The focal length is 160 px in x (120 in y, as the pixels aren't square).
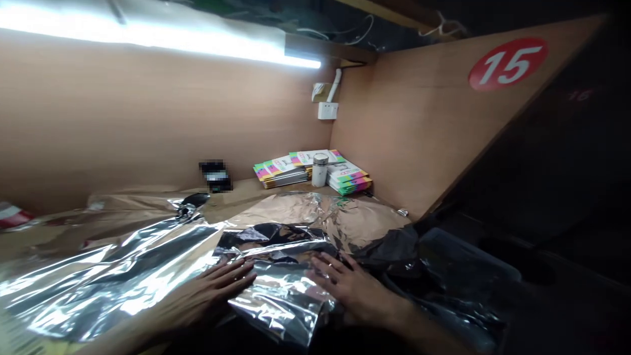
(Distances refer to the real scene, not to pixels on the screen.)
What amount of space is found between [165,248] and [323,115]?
797mm

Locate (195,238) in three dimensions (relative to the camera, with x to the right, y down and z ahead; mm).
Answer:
(-337, 227, 452)

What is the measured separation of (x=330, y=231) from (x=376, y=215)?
19.4 cm

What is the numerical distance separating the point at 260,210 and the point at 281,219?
0.09 m

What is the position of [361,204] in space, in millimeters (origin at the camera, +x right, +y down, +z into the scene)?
(186, 142, 623)

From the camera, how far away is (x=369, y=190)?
0.69 meters

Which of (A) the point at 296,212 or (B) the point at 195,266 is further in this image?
(A) the point at 296,212

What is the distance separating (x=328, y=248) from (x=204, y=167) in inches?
22.93

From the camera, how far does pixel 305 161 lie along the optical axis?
69.6 centimetres

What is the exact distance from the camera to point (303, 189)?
0.70 metres

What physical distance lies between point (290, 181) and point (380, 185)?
388 millimetres

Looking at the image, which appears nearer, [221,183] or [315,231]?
[315,231]

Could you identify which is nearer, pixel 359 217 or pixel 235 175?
pixel 359 217

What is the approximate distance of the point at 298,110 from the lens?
677mm

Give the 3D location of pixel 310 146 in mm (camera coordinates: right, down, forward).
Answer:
(-26, -206, 807)

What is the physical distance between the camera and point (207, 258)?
1.333 feet

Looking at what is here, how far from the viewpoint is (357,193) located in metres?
0.69

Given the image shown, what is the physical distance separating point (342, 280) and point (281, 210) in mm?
331

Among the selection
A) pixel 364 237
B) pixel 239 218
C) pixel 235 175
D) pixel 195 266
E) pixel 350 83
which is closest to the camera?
pixel 195 266

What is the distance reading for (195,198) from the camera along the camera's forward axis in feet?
1.99

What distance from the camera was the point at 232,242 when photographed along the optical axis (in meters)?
0.42

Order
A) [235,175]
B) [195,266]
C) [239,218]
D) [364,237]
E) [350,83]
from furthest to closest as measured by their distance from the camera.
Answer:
[235,175] > [350,83] > [239,218] > [364,237] > [195,266]

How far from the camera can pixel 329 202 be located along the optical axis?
630mm
